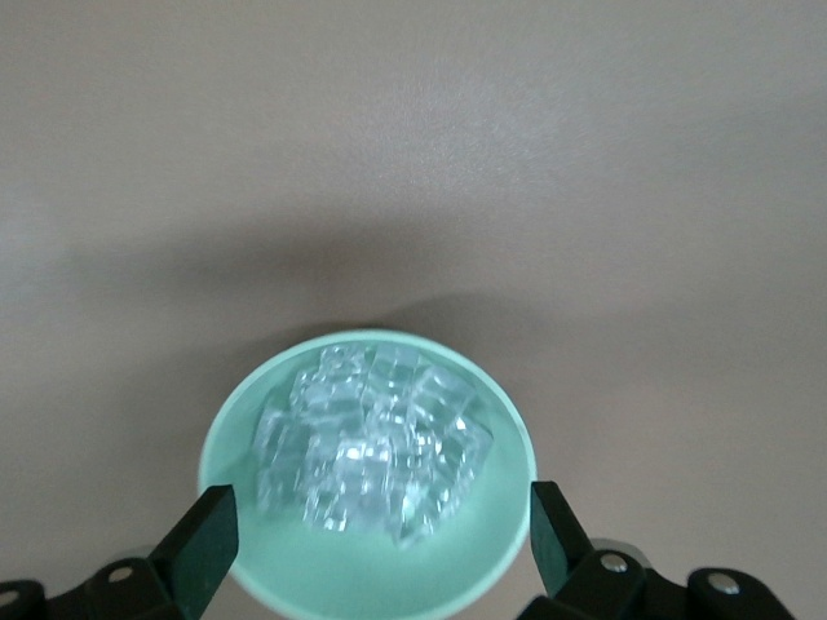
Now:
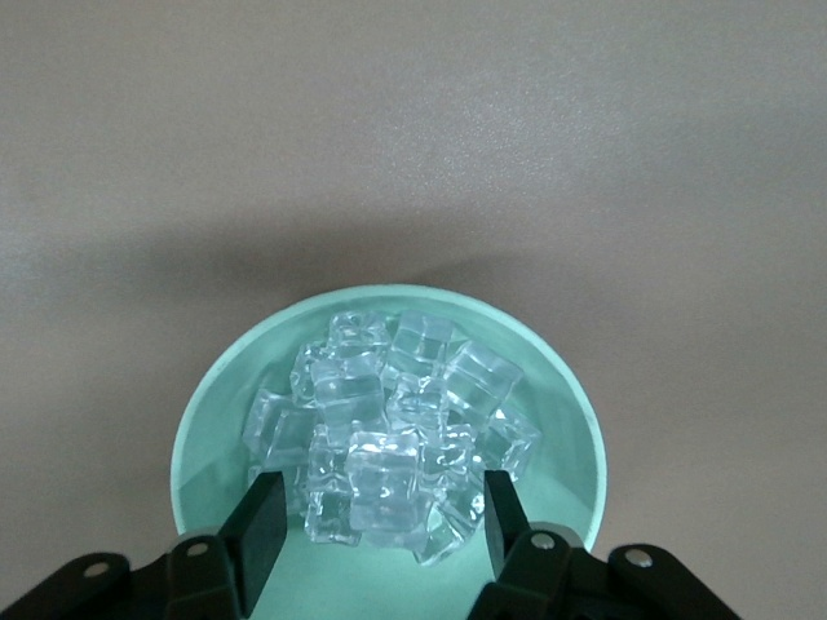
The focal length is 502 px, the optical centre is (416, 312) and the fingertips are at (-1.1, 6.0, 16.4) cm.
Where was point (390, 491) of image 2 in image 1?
[368, 489]
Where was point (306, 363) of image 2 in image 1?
[302, 387]
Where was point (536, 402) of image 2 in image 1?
[488, 414]
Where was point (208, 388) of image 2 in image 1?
[227, 413]
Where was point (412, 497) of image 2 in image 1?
[387, 493]
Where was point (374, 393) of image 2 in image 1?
[355, 411]
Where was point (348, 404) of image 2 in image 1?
[335, 421]
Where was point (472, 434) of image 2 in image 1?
[436, 441]
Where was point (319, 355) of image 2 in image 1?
[312, 380]
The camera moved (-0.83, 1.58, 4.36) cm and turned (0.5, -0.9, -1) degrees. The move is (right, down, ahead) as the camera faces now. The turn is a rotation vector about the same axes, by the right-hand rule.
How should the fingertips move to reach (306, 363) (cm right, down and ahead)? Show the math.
In image 1: (302, 387)
Lens distortion: small
Corrected for the turn = (302, 387) rotated by (-0.5, 0.9, 1) degrees = (309, 389)
Disparity in y = 389 - 363 = 26 px
Pixels from centre = 389 - 312 = 77 px
Depth = (focal length * move down - pixels from centre * move ahead) / disparity = (502 * 1.58 - 77 * 4.36) / 26 = (793.16 - 335.72) / 26 = 457.44 / 26 = 17.6 cm
Right of the camera = (x - centre x) * depth / focal length = (306 - 416) * 17.6 / 502 = -3.9 cm
Down from the camera = (y - centre y) * depth / focal length = (363 - 312) * 17.6 / 502 = 1.8 cm
Offset = (right, down, depth) - fingertips = (-3.9, 1.8, 17.6) - (-1.1, 6.0, 16.4) = (-2.8, -4.2, 1.2) cm
Between the fingers? no
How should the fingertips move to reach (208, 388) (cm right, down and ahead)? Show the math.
In image 1: (227, 413)
Lens distortion: small
Corrected for the turn = (227, 413) rotated by (-0.5, 0.9, 1) degrees = (234, 414)
Disparity in x = 234 - 208 = 26 px
Pixels from centre = 234 - 416 = -182 px
Depth = (focal length * move right - pixels from centre * move ahead) / disparity = (502 * (-0.83) - (-182) * 4.36) / 26 = (-416.66 - (-793.52)) / 26 = 376.86 / 26 = 14.5 cm
Right of the camera = (x - centre x) * depth / focal length = (208 - 416) * 14.5 / 502 = -6.0 cm
Down from the camera = (y - centre y) * depth / focal length = (388 - 312) * 14.5 / 502 = 2.2 cm
Offset = (right, down, depth) - fingertips = (-6.0, 2.2, 14.5) - (-1.1, 6.0, 16.4) = (-4.9, -3.8, -1.9) cm
Between the fingers? no
